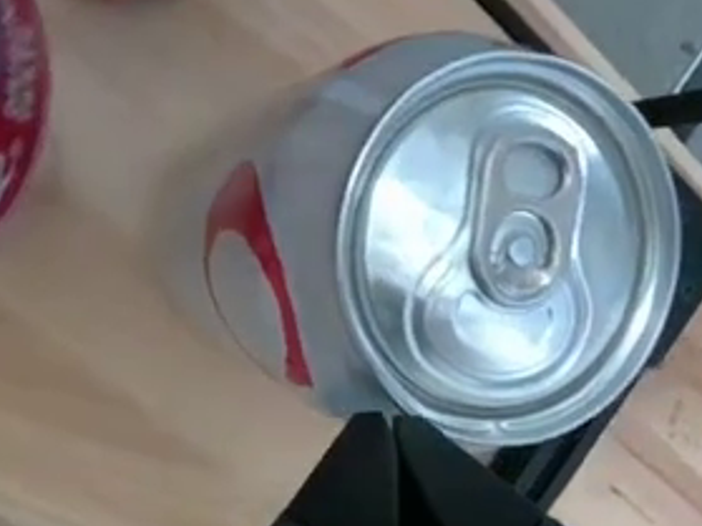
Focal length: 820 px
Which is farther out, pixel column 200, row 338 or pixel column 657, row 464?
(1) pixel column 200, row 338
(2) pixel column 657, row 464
(2) pixel column 657, row 464
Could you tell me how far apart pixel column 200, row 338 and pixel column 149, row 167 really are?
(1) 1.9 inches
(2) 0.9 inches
(1) 1.9 inches
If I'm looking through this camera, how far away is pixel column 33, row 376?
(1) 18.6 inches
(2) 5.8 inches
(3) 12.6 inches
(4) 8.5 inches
(4) 8.5 inches
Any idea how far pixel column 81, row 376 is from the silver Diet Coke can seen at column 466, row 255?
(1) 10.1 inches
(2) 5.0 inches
(2) 5.0 inches
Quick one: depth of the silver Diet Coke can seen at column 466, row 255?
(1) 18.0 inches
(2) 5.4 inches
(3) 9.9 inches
(2) 5.4 inches
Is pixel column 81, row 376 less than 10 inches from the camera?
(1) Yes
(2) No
(1) Yes
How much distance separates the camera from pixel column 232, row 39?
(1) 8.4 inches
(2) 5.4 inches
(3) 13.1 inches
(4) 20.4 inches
(1) 8.4 inches
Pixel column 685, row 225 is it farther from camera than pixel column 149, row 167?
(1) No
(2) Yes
(2) Yes
